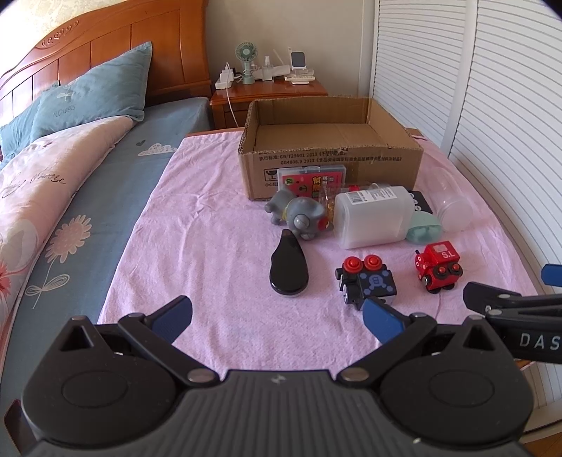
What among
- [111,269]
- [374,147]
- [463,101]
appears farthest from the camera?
[463,101]

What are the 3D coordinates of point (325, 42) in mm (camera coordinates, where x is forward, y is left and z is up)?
(1076, -248, 1010)

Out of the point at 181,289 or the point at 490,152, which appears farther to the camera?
the point at 490,152

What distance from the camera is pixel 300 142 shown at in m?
0.456

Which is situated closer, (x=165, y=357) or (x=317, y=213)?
(x=165, y=357)

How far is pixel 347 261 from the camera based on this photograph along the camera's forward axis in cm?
25.0

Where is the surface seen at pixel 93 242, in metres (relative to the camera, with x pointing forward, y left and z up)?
(0.443, 0.379, -0.011)

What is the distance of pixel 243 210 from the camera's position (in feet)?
1.145

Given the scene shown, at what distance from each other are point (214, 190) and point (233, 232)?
9.8 cm

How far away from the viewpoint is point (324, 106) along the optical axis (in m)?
0.491

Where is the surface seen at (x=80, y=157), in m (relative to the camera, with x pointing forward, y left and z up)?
(0.571, 0.567, 0.227)

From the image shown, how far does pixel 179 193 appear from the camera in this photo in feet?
1.279

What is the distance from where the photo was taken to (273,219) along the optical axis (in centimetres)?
32.7

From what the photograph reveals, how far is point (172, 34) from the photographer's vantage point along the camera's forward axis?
33.32 inches

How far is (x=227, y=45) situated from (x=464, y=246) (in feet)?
4.376

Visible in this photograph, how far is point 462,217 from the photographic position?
0.934ft

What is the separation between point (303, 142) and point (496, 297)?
0.411m

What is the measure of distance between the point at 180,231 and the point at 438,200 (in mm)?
385

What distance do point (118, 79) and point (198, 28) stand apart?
0.413 m

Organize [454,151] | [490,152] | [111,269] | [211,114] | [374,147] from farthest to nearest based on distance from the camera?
[211,114], [454,151], [490,152], [111,269], [374,147]

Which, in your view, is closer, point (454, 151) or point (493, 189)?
point (493, 189)

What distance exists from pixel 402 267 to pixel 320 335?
12.5cm

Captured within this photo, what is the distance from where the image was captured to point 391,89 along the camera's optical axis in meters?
1.002
